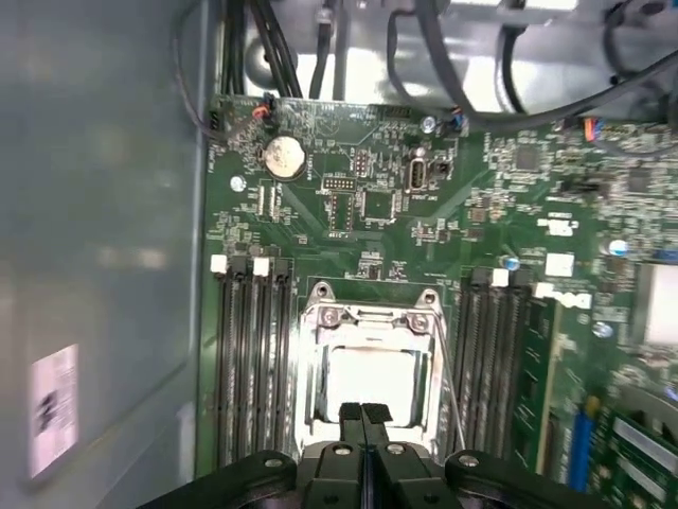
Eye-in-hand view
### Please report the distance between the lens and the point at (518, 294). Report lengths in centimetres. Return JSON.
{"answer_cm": 21.3}

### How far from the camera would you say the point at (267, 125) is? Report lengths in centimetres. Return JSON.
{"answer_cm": 21.4}

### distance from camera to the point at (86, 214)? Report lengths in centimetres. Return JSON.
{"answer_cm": 12.1}

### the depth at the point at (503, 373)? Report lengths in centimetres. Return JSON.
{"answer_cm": 22.2}

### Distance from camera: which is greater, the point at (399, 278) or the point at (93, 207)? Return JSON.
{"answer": "point at (399, 278)"}

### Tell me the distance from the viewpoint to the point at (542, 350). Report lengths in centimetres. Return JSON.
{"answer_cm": 19.7}

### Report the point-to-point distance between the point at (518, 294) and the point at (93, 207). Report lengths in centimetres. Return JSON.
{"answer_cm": 19.0}

